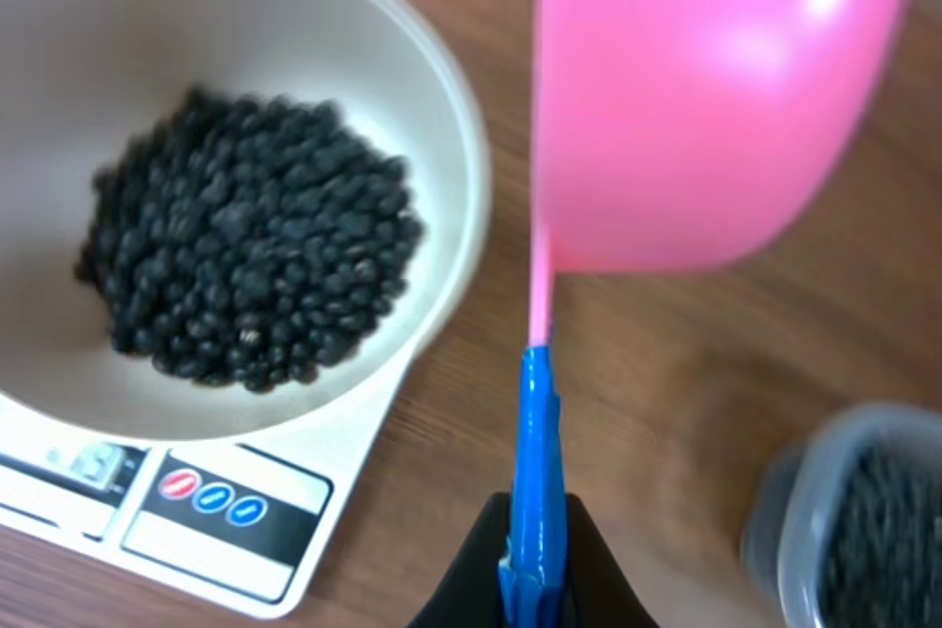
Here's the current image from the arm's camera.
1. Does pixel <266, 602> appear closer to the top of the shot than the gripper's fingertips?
no
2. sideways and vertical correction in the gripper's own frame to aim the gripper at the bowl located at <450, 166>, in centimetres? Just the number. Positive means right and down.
-3.2, -3.4
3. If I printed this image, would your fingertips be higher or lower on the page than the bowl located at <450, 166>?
lower
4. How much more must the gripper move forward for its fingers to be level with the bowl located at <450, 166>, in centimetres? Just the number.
14.0
